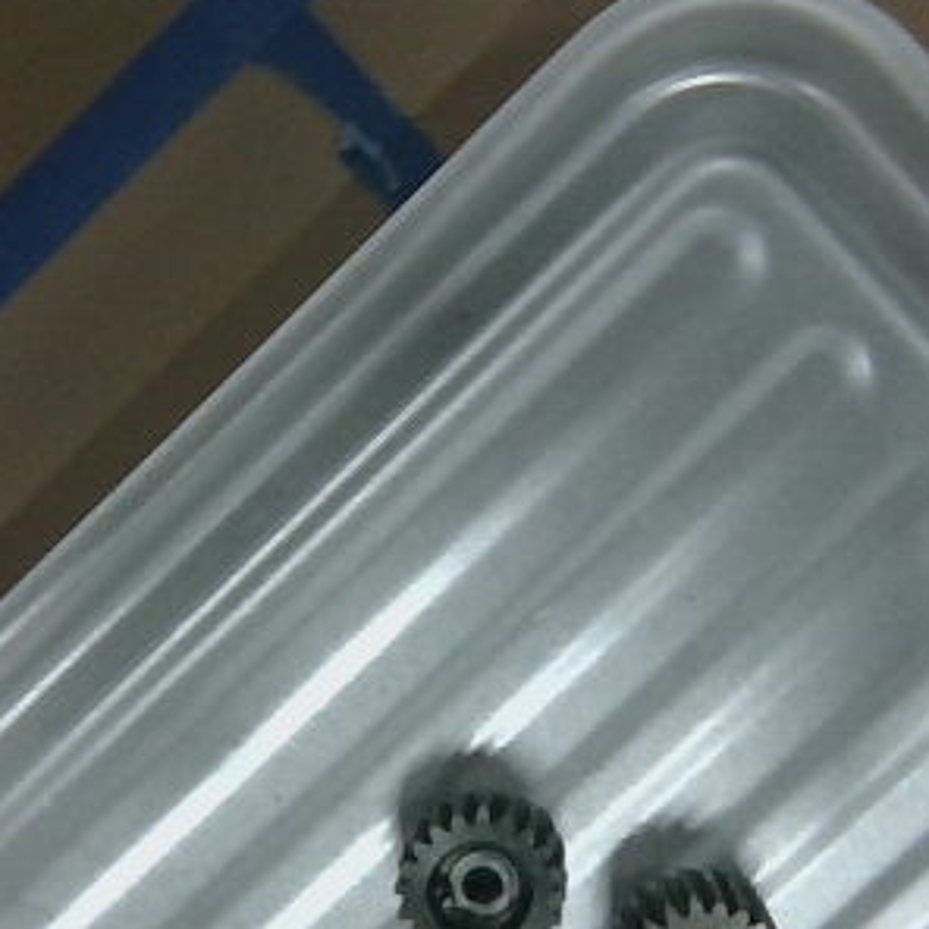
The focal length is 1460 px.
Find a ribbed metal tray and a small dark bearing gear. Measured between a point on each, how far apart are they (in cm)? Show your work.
Ribbed metal tray: at (729, 466), depth ≈ 17.8 cm
Small dark bearing gear: at (488, 858), depth ≈ 17.2 cm
Difference in the image plane ≈ 5.5 cm
Depth difference = 17.8 - 17.2 = 0.6 cm
Distance = sqrt(difference in the image plane^2 + depth difference^2) = sqrt(5.5^2 + 0.6^2) = 5.5 cm
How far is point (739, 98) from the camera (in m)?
0.17
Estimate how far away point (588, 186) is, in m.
0.17
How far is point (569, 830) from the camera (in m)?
0.18
